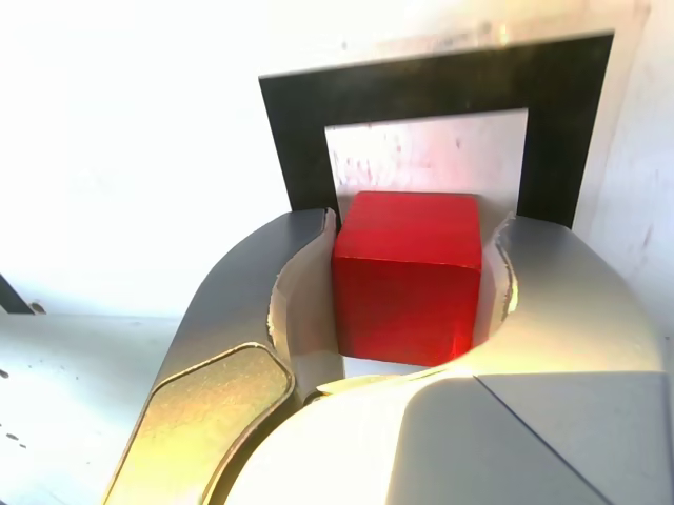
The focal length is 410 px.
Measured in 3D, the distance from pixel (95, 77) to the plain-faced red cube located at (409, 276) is 12.3 cm.
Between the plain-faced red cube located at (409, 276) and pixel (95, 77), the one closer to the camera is the plain-faced red cube located at (409, 276).
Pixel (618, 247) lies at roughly 14.0 cm from the camera.
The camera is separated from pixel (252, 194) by 15.4 cm.
